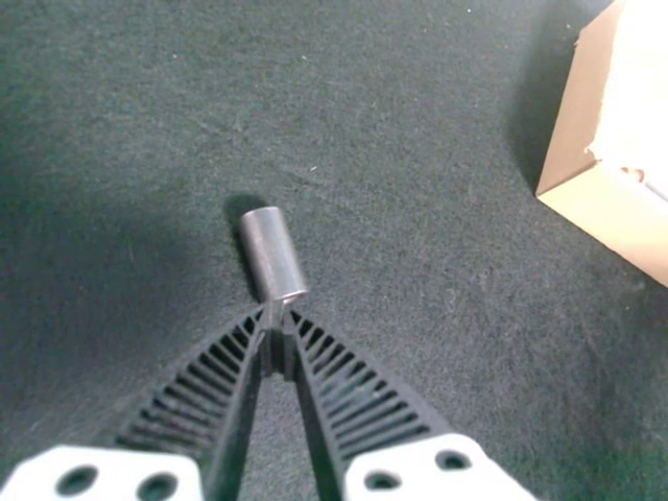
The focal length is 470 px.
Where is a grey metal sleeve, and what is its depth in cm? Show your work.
Position in the image: (271, 251)
Edges: (247, 264), (293, 248)
Span in the image = sqrt((293 - 247)^2 + (264 - 248)^2) = 49 px
True span: about 1.7 cm
Depth = focal length * true span / span in the image = 470 * 1.7 / 49 = 16.3 cm
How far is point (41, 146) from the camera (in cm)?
15.7
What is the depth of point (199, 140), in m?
0.178
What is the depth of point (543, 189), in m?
0.226
